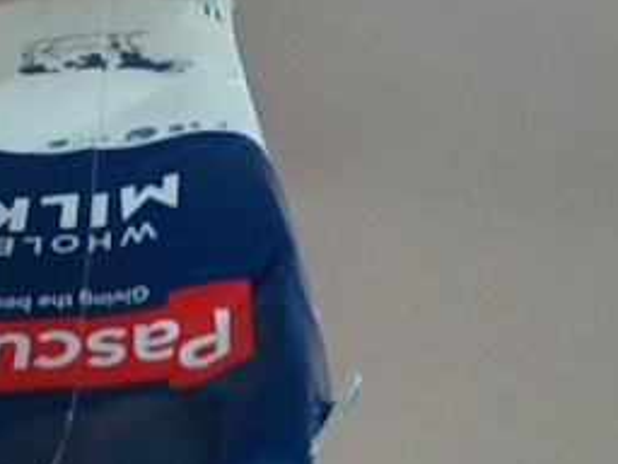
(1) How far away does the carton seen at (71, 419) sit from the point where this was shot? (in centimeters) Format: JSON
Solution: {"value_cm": 11.0}
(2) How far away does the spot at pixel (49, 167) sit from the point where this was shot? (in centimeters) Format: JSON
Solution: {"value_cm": 15.7}
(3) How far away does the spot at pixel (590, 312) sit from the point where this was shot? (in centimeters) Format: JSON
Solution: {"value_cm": 40.6}
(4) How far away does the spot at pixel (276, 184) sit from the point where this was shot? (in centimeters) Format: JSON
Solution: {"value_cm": 15.6}
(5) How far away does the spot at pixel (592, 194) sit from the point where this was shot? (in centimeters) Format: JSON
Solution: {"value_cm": 38.5}
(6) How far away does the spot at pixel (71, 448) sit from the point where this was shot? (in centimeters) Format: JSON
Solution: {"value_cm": 10.6}
